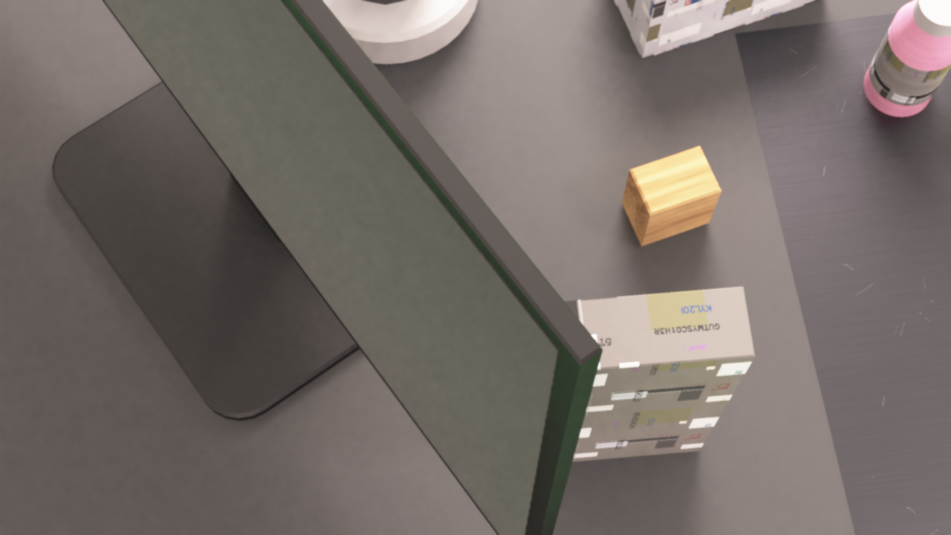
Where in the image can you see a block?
[670,195]

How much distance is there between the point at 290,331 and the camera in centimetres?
86.5

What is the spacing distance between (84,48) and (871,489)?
56.3 centimetres

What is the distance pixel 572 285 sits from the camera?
88.7 cm

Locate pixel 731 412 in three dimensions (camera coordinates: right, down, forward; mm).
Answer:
(151, 86, 858)

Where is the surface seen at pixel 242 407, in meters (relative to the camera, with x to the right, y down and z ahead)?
(-0.135, 0.081, 0.848)

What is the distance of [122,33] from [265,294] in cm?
21.3

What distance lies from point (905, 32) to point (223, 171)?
420mm

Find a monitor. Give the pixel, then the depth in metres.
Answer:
[345, 232], 0.600 metres

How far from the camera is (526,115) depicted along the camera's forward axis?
92.9 centimetres

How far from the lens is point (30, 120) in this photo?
36.48 inches

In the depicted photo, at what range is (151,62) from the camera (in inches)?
32.53

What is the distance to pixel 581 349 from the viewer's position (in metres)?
0.405

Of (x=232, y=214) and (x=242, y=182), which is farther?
(x=232, y=214)

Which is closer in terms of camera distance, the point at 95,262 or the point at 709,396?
the point at 709,396

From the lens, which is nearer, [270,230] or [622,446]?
[622,446]

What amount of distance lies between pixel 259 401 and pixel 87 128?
0.213m

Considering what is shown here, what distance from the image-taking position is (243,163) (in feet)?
2.435

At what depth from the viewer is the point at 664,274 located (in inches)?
35.03
